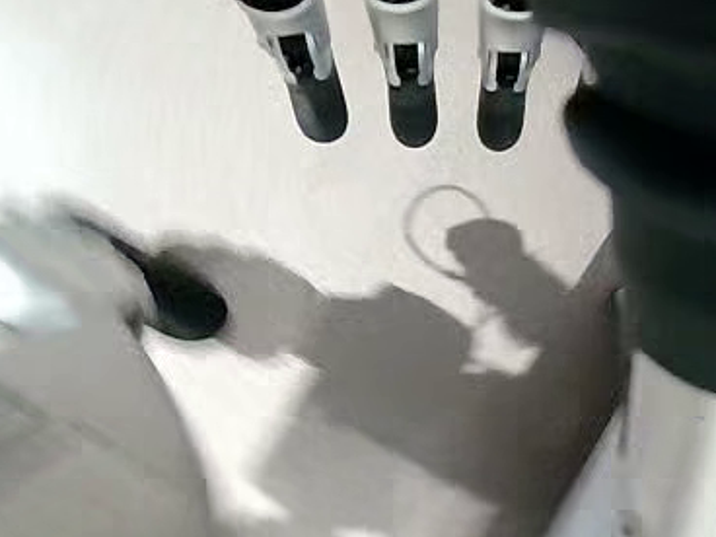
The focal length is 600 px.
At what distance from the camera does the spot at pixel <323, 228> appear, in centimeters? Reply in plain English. The spot at pixel <323, 228> sits 71.0 centimeters from the camera.
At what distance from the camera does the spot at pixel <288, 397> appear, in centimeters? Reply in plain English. The spot at pixel <288, 397> sits 71.3 centimeters from the camera.
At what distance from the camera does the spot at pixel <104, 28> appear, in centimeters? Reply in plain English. The spot at pixel <104, 28> sits 63.8 centimeters from the camera.
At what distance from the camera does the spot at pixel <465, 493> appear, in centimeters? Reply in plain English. The spot at pixel <465, 493> sits 76.3 centimeters from the camera.
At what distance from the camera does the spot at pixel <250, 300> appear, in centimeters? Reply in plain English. The spot at pixel <250, 300> sits 69.7 centimeters from the camera.
